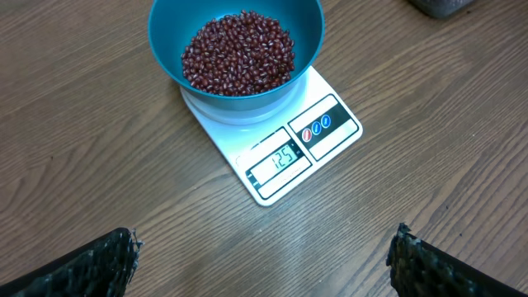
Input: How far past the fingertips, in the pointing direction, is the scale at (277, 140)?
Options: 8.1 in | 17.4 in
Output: 8.1 in
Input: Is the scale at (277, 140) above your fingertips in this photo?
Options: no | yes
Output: yes
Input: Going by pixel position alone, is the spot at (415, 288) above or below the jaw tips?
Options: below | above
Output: below
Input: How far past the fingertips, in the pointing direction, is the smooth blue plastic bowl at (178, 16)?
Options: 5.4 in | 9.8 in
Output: 9.8 in
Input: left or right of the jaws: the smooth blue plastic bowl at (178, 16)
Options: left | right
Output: left
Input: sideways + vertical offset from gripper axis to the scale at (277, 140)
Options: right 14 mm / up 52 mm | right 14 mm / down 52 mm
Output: right 14 mm / down 52 mm
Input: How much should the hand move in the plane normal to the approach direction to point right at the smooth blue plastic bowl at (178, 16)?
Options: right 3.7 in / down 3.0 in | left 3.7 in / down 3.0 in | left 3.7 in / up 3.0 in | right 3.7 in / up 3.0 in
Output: left 3.7 in / up 3.0 in
